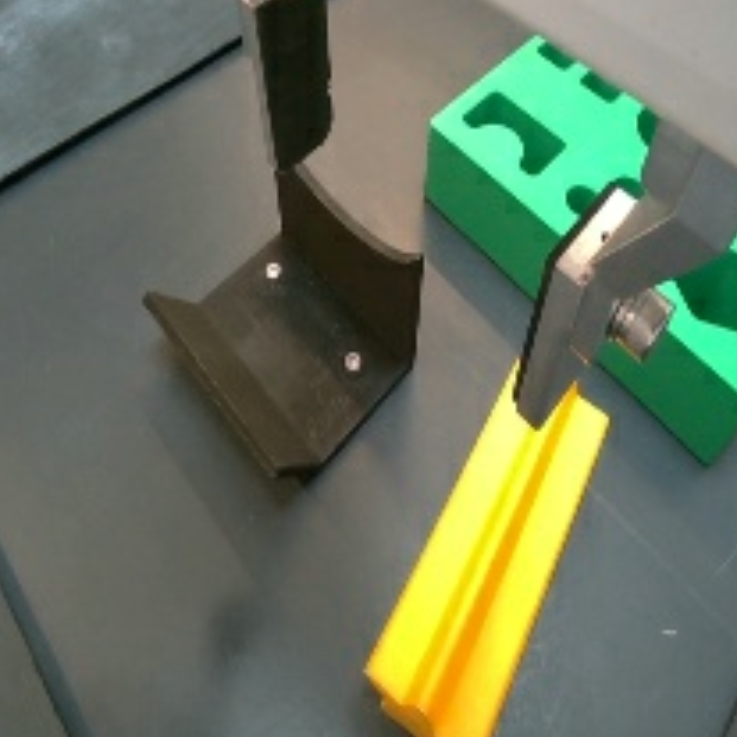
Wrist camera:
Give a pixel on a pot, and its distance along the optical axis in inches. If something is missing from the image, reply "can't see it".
can't see it
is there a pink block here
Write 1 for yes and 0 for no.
0
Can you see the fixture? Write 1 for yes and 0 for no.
1
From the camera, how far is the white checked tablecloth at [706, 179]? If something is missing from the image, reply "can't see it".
can't see it
